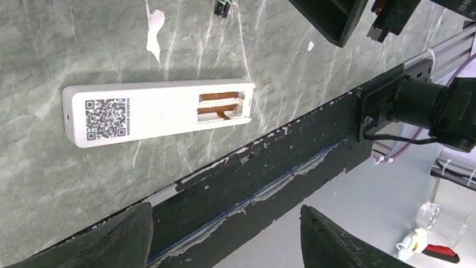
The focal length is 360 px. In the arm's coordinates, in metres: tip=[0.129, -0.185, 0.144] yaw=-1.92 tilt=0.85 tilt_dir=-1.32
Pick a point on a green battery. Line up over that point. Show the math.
Green battery: at (221, 7)
Spot straight below the gripper: (106, 138)
Error right in the picture ~ 0.106 m
Error up in the picture ~ 0.075 m
Picture right, in the arm's axes = (cos(yaw), sin(yaw)) = (cos(-1.92), sin(-1.92)) = (-0.342, -0.940)
Picture up, in the arm's axes = (-sin(yaw), cos(yaw)) = (0.940, -0.342)
Move = error right * picture right + error up * picture up = 0.106 * (-0.342, -0.940) + 0.075 * (0.940, -0.342) = (0.034, -0.125) m
New position = tip + move = (0.129, -0.185) + (0.034, -0.125) = (0.163, -0.310) m
Distance to move = sqrt(0.034**2 + (-0.125)**2) = 0.130 m
Lined up before the move (within 0.02 m)? 0.130 >= 0.02, so no
